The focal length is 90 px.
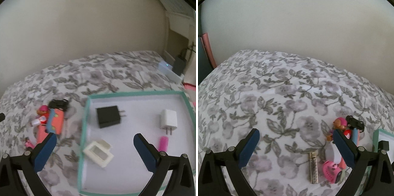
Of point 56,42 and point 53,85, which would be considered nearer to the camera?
point 53,85

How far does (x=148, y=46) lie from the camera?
1.417 feet

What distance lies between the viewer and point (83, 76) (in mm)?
342

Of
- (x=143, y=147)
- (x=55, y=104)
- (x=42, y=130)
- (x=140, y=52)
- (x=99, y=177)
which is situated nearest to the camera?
(x=143, y=147)

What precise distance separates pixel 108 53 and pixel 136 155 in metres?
0.453

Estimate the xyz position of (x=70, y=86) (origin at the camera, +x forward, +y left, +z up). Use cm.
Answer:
(33.0, 10.1, 4.3)

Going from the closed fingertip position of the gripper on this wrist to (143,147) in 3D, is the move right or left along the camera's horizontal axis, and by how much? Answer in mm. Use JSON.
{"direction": "right", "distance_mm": 50}

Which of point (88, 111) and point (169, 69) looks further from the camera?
point (169, 69)

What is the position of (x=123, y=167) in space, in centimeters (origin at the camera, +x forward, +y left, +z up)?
(14.4, -5.5, -13.9)

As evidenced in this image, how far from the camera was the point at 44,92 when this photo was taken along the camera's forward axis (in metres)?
0.349

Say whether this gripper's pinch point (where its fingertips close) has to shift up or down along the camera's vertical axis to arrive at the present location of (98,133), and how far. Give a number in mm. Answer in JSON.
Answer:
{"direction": "down", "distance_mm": 35}

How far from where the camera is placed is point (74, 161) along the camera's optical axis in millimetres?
171

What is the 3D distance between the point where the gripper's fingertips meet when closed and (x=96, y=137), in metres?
0.084

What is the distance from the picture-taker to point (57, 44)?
440 millimetres

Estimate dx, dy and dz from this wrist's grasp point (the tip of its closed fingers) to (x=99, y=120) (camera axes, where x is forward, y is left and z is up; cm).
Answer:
(6.7, -0.7, 0.1)

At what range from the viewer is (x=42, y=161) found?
5.9cm

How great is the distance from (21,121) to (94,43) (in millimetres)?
520

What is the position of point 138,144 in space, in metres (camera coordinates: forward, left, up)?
(0.084, -0.045, -0.049)

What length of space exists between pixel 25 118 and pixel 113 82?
0.367 m

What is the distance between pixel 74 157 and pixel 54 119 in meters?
0.113

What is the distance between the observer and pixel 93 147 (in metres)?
0.164

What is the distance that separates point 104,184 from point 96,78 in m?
0.319

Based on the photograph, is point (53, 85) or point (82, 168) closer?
point (82, 168)

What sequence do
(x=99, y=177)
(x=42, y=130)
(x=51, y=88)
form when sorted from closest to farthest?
1. (x=99, y=177)
2. (x=42, y=130)
3. (x=51, y=88)

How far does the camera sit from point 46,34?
15.07 inches

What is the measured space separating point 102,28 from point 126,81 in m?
0.331

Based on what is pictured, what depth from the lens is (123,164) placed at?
14.9cm
